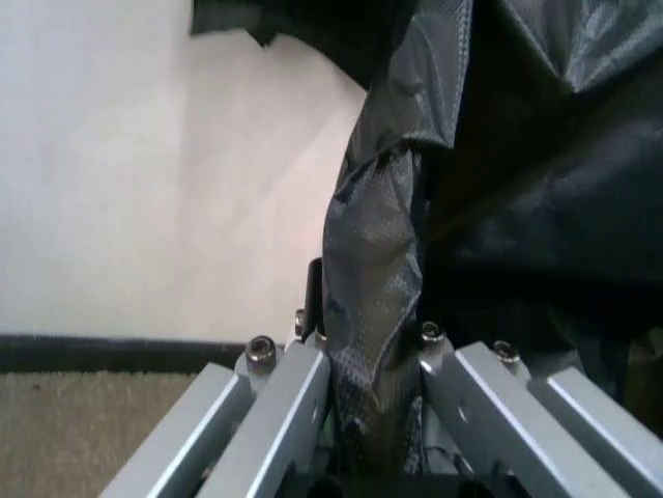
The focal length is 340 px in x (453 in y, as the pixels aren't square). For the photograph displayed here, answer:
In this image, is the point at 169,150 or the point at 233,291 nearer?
the point at 169,150

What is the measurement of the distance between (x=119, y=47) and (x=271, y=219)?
0.196 m

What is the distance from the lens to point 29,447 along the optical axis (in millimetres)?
377

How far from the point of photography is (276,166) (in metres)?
0.369

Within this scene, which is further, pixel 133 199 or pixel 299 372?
pixel 133 199

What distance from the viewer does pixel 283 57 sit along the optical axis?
31.1 cm

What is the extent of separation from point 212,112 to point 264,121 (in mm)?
50

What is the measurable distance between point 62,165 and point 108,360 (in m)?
0.233

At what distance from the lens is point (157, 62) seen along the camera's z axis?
281 millimetres

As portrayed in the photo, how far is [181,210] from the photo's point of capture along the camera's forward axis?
14.30 inches

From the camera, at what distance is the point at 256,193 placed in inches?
15.00

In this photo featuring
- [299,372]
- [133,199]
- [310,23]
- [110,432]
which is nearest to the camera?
[299,372]

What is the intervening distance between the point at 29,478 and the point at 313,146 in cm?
41.3

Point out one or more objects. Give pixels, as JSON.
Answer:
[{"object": "bag", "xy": [378, 312]}]

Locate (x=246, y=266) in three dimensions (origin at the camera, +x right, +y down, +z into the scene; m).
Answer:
(-0.109, 0.014, 0.435)

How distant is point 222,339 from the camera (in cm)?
50.0

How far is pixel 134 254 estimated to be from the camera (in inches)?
14.79

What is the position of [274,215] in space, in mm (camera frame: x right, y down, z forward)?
(-68, -33, 405)
